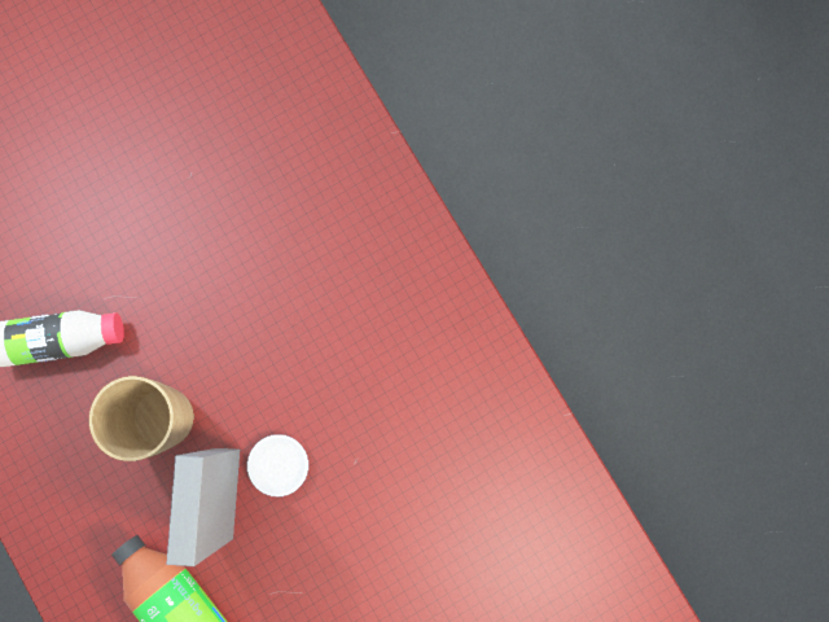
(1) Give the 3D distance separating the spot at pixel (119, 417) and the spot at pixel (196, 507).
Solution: Roughly 175 mm.
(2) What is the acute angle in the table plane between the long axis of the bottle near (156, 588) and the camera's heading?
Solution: Roughly 40 degrees.
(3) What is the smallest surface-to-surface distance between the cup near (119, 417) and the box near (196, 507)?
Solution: Roughly 26 mm.
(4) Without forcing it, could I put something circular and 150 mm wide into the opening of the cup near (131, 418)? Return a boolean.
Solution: False
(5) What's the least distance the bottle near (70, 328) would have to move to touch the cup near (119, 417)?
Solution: Roughly 51 mm.
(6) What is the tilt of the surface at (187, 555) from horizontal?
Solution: Roughly 2 degrees.
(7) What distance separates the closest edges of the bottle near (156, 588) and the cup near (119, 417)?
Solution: Roughly 79 mm.
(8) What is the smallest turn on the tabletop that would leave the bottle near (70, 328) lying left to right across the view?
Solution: Roughly 8 degrees.
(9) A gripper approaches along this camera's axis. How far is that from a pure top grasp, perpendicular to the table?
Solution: Roughly 7 degrees.
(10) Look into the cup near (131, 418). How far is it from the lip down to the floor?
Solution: Roughly 98 mm.
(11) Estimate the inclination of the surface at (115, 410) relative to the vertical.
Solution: Roughly 4 degrees.
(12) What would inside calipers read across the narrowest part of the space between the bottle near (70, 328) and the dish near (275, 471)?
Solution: Roughly 171 mm.
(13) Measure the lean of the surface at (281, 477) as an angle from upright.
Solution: Roughly 88 degrees.
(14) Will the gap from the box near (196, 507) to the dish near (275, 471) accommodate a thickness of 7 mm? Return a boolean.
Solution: True
